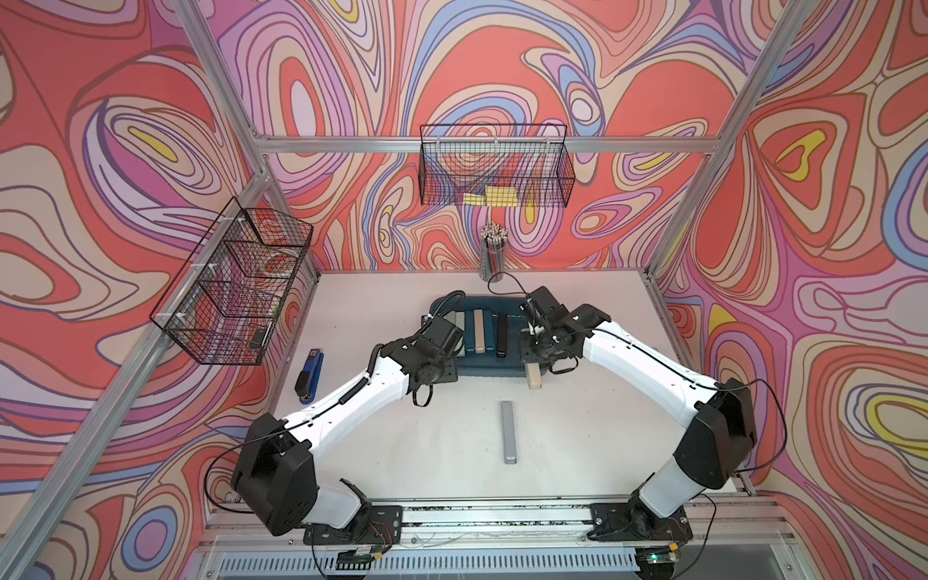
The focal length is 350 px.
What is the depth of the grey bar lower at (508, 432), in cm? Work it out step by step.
Real size ≈ 14.1 cm
Opposite edges: (507, 401), (510, 463)
Size in pixels = √((510 - 507)² + (463 - 401)²) = 62 px
Depth = focal length · real size / size in pixels = 350 · 14.1 / 62 = 79.6 cm
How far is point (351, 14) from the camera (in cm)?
72.9
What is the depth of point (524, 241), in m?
1.18
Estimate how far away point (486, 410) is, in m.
0.92
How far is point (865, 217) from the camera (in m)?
0.59
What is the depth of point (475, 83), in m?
0.84
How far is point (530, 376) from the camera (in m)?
0.81
